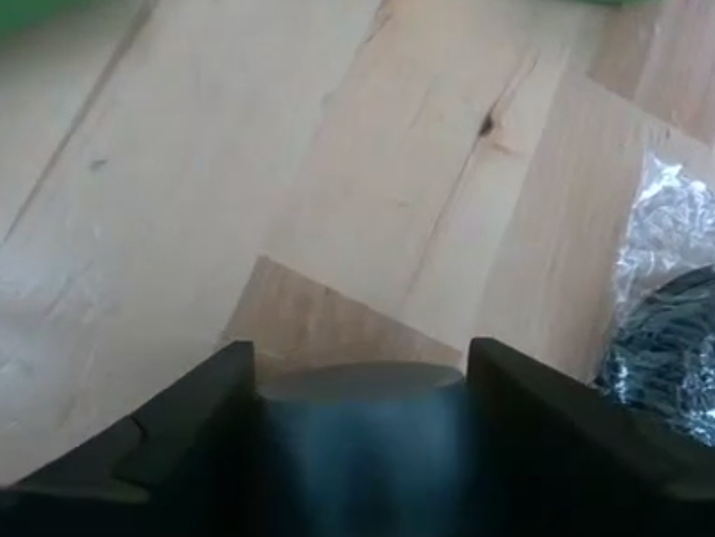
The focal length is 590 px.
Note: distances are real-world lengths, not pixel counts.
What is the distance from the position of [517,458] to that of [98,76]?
0.100 meters

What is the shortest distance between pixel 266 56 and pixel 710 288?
0.110m

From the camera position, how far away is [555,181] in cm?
13.7

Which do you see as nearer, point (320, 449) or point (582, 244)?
point (320, 449)

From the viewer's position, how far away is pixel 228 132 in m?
0.115

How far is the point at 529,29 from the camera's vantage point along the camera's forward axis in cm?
14.1

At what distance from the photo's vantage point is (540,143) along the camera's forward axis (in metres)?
0.137

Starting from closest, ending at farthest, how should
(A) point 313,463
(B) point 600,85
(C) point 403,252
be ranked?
1. (A) point 313,463
2. (C) point 403,252
3. (B) point 600,85

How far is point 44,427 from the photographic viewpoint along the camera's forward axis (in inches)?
3.86

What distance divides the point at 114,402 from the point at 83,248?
0.093 ft

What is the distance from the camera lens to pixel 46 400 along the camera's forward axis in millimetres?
99

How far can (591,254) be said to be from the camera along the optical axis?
137 mm

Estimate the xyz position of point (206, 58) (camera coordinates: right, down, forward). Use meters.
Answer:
(-0.031, -0.042, 0.116)

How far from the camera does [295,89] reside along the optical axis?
121 mm

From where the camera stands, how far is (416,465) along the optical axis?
0.078 m

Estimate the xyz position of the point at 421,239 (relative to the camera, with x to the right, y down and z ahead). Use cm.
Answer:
(1.3, -0.6, 12.5)

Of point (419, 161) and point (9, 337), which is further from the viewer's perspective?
point (419, 161)

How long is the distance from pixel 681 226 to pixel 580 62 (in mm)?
46

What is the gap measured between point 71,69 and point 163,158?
2.4 cm

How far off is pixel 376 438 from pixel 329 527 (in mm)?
13

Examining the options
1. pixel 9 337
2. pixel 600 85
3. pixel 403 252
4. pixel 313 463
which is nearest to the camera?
pixel 313 463

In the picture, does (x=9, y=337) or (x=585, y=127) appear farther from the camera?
(x=585, y=127)

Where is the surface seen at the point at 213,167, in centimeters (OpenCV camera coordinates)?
(-2.8, -2.0, 11.3)
